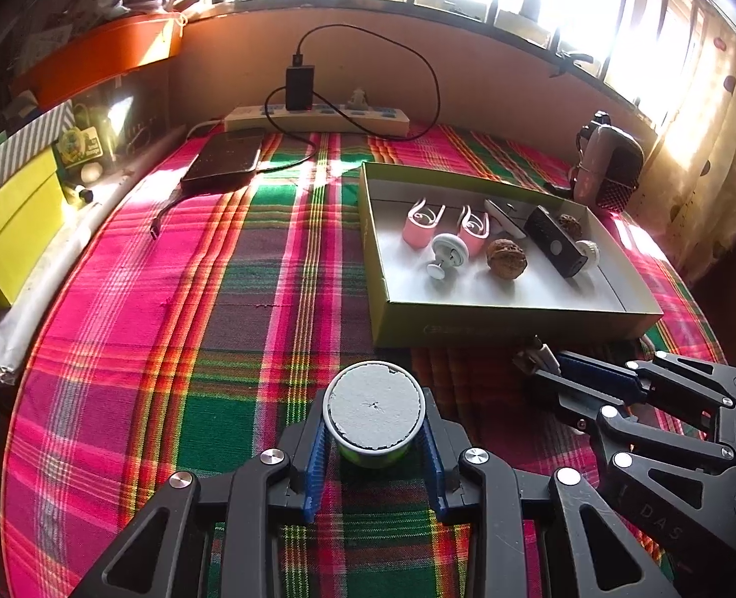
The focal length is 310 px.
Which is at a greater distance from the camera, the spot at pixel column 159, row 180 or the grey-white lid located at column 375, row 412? spot at pixel column 159, row 180
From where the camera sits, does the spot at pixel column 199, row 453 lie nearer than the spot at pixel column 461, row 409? Yes
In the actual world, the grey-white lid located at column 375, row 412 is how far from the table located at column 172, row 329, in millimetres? 127
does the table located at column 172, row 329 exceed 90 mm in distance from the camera Yes
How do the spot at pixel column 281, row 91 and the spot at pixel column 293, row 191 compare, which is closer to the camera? spot at pixel column 293, row 191
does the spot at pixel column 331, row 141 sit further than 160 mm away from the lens Yes
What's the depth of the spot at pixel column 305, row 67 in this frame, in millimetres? 320
